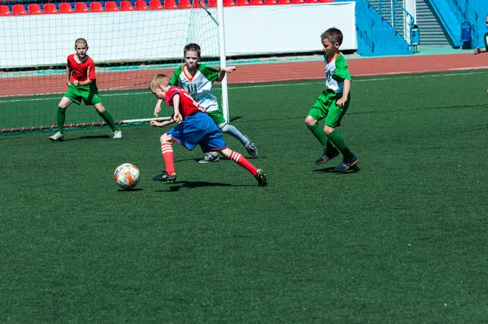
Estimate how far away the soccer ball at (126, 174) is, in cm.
1180.6
